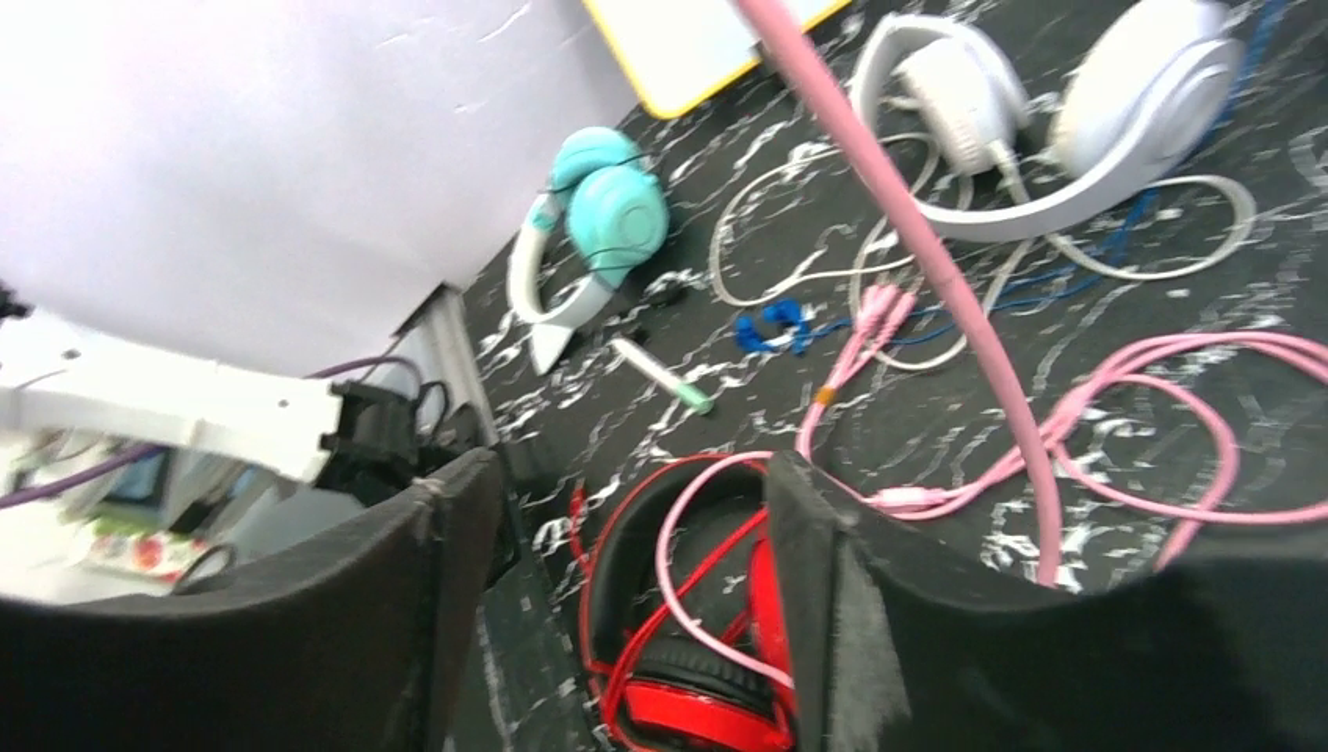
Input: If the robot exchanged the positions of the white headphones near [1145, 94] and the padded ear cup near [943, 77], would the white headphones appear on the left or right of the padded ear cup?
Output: Left.
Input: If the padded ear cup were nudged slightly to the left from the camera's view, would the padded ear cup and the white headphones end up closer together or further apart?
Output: Further apart.
